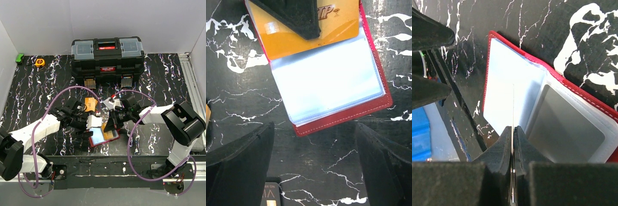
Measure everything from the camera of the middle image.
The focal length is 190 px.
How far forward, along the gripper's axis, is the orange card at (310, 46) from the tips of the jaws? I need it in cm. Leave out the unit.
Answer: 6.2
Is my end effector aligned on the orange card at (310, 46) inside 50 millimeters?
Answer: Yes.
